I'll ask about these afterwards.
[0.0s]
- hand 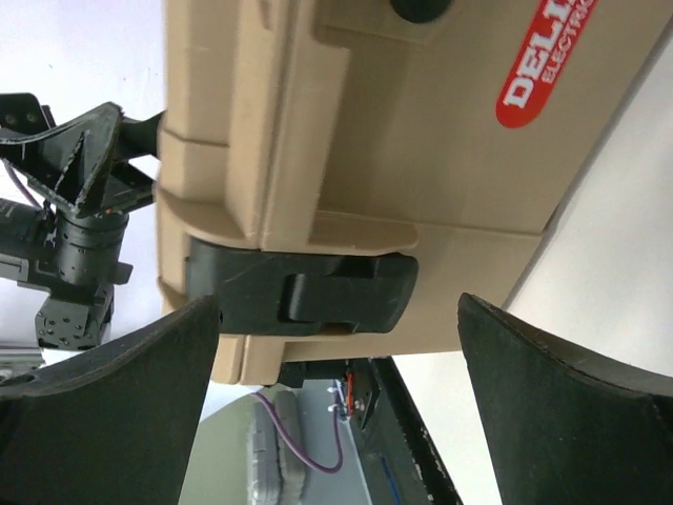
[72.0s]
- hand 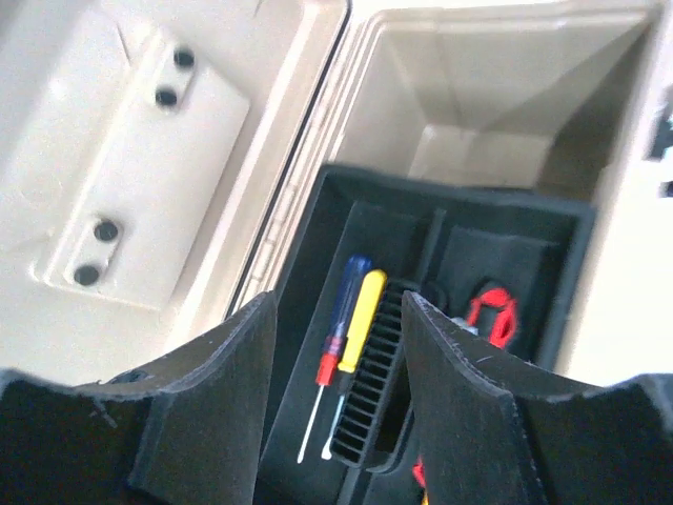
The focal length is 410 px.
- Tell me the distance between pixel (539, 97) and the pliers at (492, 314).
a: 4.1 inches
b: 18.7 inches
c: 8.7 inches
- c
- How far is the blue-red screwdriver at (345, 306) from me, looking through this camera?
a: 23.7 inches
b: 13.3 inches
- b
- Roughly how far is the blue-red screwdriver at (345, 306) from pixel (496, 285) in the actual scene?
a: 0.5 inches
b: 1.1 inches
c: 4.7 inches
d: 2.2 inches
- c
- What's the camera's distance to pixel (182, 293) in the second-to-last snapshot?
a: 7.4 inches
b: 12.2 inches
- a
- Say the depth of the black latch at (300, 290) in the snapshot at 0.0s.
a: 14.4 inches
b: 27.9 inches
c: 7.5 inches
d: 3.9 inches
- c
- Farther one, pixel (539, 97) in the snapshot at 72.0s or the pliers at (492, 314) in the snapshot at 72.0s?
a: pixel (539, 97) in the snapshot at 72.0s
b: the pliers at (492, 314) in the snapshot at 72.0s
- a
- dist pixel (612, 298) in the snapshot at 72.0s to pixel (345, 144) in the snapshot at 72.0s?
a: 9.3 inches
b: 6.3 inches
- a
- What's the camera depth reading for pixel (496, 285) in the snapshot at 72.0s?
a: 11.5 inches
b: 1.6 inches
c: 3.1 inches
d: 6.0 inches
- a
